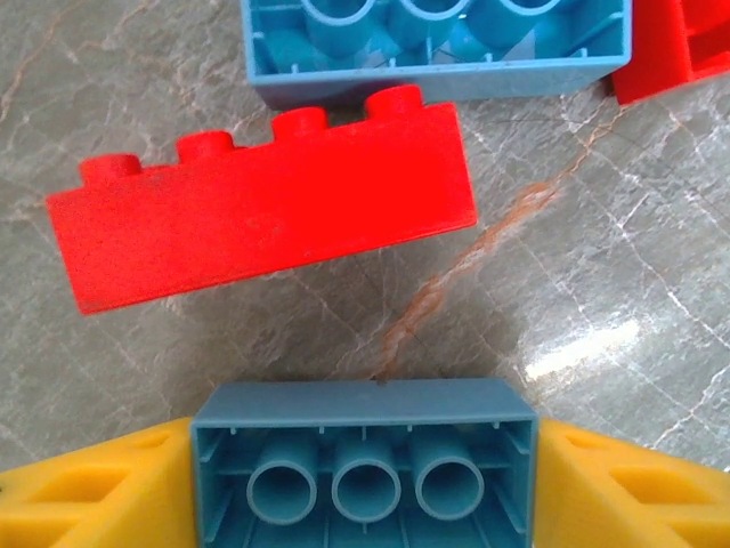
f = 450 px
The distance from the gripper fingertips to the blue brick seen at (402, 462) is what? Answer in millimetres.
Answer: Approximately 10 mm.
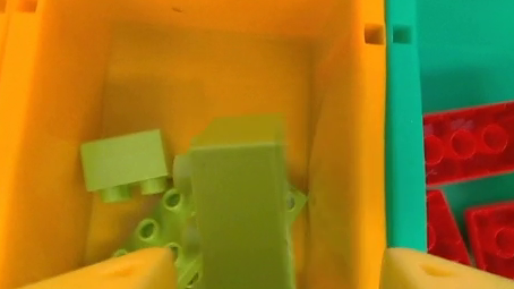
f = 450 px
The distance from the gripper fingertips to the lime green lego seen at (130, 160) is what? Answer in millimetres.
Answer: Approximately 99 mm.
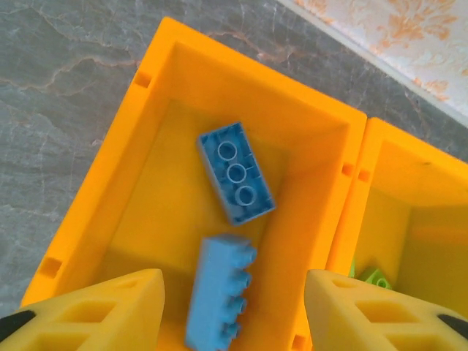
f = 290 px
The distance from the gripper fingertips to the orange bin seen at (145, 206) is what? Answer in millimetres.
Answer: Approximately 120 mm.
